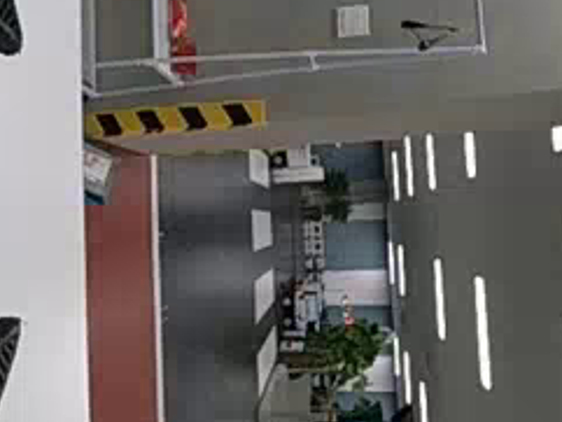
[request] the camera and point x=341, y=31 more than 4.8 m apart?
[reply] No.
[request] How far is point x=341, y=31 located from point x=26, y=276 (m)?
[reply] 1.82 m.
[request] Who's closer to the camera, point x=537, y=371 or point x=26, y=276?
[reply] Point x=26, y=276.
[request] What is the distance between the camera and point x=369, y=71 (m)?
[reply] 1.97 m.
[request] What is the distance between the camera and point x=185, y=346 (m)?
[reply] 3.62 m.
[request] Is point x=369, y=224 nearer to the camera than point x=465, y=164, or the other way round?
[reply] Point x=465, y=164.
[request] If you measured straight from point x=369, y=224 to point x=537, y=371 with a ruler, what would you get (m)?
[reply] 6.66 m.
